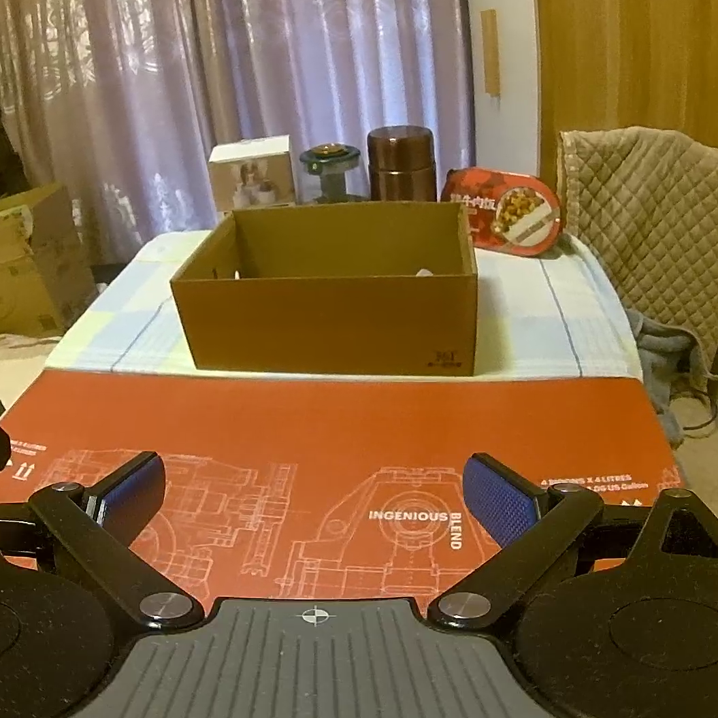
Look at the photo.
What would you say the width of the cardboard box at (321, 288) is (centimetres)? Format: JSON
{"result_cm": 32.8}
